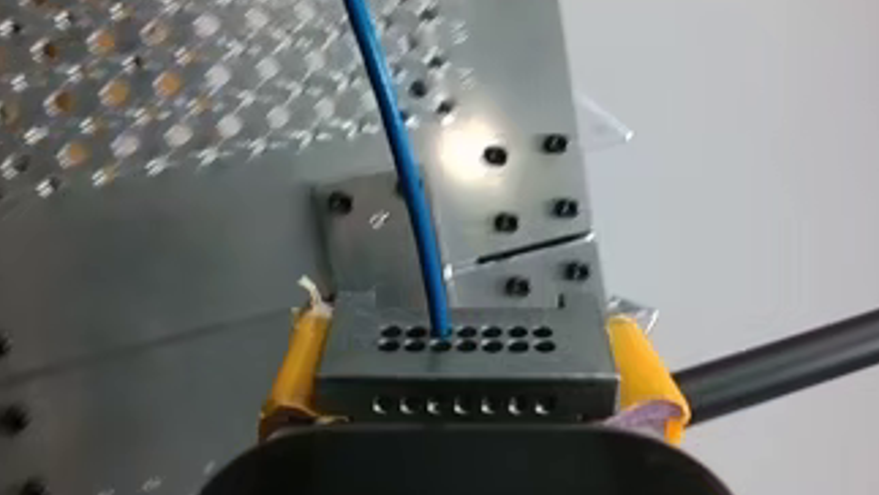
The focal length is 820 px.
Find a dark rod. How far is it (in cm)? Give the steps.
Pixel: (858, 344)
Edge pixels: (851, 319), (866, 368)
Span in pixels = √((866 - 851)² + (368 - 319)²) = 51 px
Actual span ≈ 2.8 cm
Depth = focal length × actual span / span in pixels = 820 × 2.8 / 51 = 45.0 cm
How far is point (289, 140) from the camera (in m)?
0.340
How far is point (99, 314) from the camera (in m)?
0.325
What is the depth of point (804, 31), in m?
0.434
